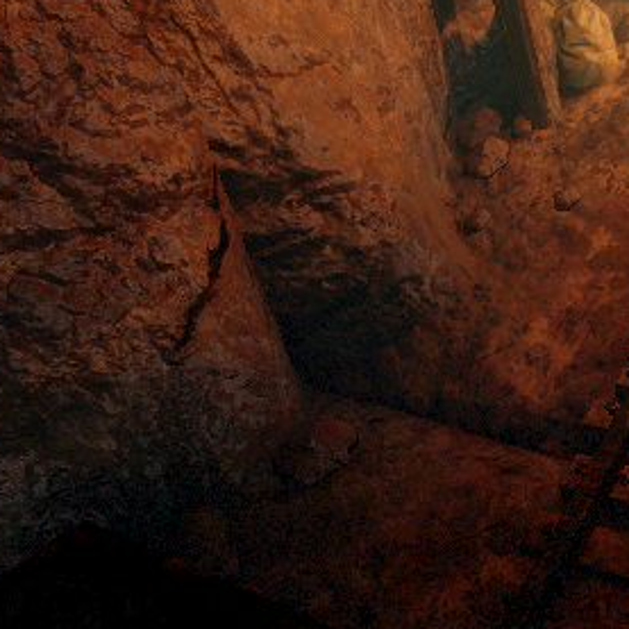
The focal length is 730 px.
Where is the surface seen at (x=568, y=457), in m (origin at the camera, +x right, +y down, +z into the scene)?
(1.38, 0.78, 3.71)

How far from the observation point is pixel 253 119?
3.95m

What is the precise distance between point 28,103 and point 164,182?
2.01ft

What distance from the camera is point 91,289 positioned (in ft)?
11.8

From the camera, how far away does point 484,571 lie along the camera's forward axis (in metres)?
2.93

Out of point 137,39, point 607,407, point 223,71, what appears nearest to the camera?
point 607,407

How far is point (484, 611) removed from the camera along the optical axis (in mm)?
2715

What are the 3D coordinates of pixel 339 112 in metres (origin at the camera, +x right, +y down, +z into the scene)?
(0.18, -1.17, 4.45)

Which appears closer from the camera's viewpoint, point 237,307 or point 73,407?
point 73,407

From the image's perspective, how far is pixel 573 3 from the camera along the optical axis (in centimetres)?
569

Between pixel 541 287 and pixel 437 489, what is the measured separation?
1658 millimetres

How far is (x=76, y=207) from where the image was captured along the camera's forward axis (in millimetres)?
3517

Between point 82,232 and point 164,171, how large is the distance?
464 millimetres

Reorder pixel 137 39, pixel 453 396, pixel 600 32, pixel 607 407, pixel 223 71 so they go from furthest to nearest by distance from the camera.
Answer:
pixel 600 32 → pixel 453 396 → pixel 223 71 → pixel 137 39 → pixel 607 407

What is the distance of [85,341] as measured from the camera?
3.57 meters

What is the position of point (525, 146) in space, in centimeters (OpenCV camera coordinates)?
(170, -133, 571)

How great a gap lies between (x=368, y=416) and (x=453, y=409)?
19.6 inches

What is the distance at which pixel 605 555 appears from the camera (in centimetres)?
274

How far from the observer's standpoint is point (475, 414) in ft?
13.5

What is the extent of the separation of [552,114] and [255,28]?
9.35 feet

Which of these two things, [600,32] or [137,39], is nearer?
[137,39]

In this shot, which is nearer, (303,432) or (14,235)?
(14,235)

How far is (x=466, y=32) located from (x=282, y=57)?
9.23 feet
